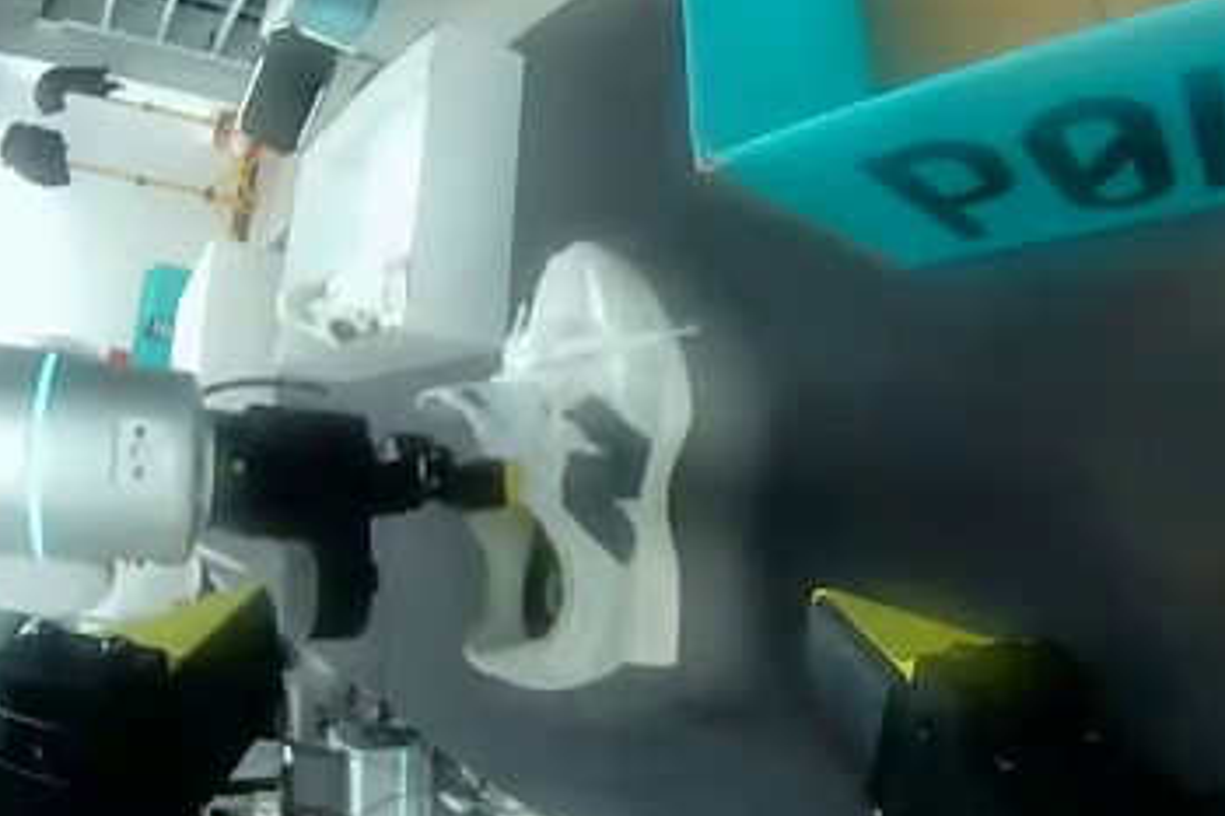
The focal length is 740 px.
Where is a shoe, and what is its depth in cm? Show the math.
Location: (586, 411)
Endpoints: (542, 277), (607, 675)
Size in the image = sqrt((607 - 542)**2 + (675 - 277)**2) = 403 px
True size ~ 25.4 cm
Depth = focal length * true size / size in the image = 740 * 25.4 / 403 = 46.6 cm
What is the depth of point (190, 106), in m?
4.34
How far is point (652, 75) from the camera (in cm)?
52.7
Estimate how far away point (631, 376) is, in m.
0.44
